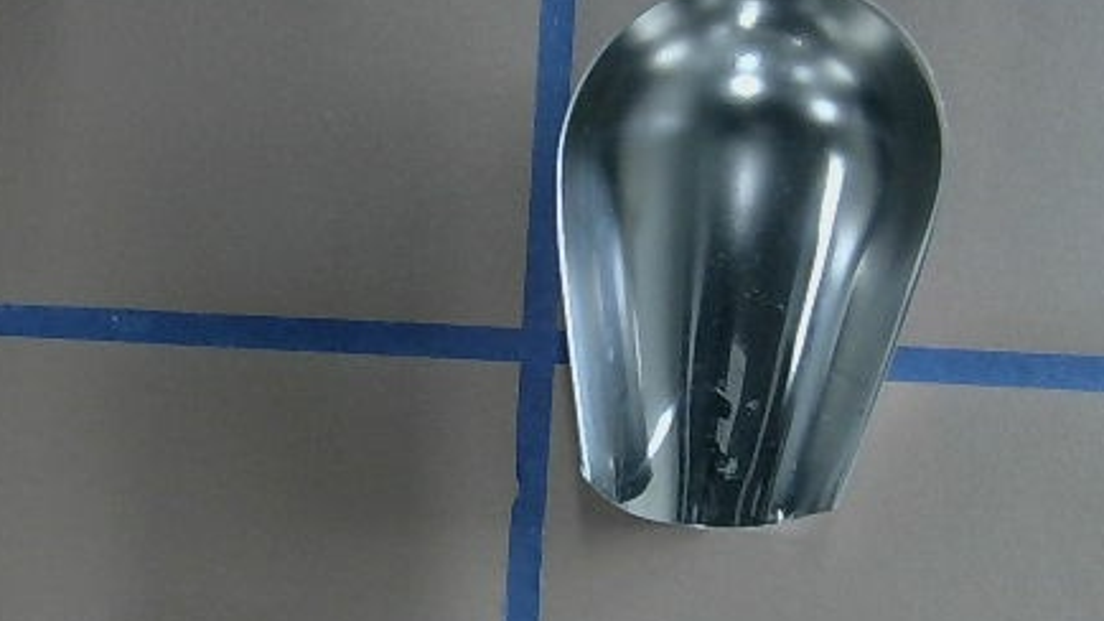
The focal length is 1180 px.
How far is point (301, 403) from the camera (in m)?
0.350
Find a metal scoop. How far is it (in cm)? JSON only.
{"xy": [751, 268], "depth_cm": 30.6}
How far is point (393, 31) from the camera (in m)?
0.349
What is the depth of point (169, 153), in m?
0.354
